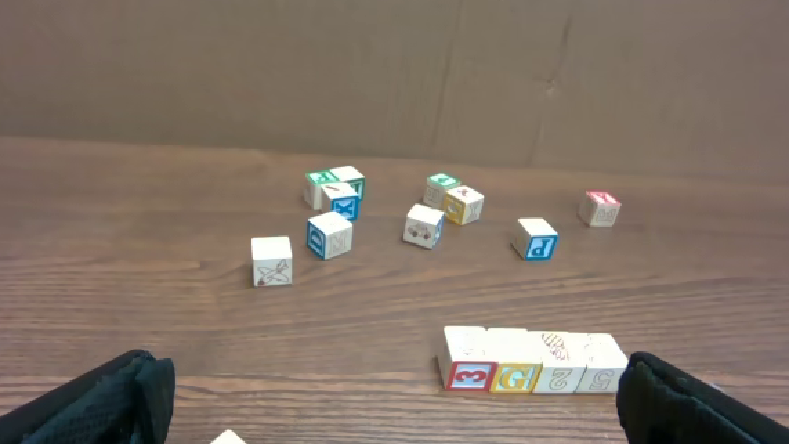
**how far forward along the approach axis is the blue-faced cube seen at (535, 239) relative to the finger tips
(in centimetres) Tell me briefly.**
About 31.0 centimeters, forward only.

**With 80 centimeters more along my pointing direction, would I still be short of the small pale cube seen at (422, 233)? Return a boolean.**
false

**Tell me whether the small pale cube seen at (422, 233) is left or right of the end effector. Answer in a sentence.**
The answer is right.

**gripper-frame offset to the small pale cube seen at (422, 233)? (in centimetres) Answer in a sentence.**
Move the gripper 4.3 centimeters to the right, 13.4 centimeters down and 31.8 centimeters forward.

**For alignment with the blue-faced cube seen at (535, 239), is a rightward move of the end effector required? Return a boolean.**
true

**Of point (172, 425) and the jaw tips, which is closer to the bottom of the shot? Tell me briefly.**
Point (172, 425) is closer to the bottom edge than the jaw tips.

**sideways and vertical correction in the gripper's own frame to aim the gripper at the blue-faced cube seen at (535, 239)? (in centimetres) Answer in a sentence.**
To line the gripper up with the blue-faced cube seen at (535, 239) in its own frame, it should move 15.2 centimeters to the right and 13.7 centimeters down.

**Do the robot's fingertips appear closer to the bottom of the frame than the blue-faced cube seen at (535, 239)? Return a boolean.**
True.

